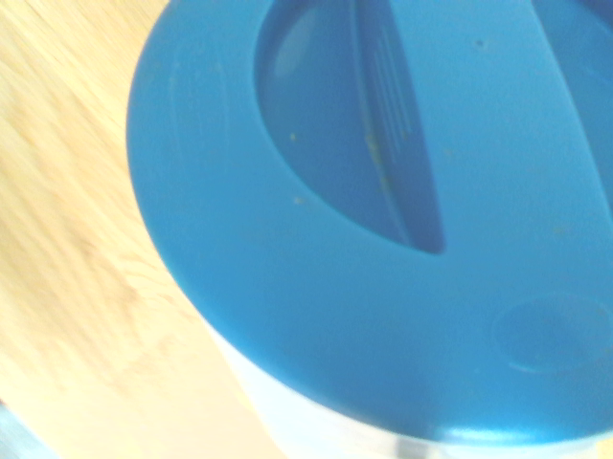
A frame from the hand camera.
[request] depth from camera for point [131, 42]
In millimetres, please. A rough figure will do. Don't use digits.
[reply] three hundred sixty millimetres
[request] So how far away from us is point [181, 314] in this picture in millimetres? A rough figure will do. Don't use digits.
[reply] three hundred seventy-nine millimetres
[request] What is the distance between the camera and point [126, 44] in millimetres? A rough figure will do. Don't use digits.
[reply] three hundred sixty millimetres
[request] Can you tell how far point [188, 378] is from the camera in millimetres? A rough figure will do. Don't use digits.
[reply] three hundred eighty-four millimetres
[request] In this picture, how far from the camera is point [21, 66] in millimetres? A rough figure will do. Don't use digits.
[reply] three hundred forty-eight millimetres
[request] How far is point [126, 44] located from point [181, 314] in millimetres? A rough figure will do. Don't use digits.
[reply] one hundred seventy-three millimetres
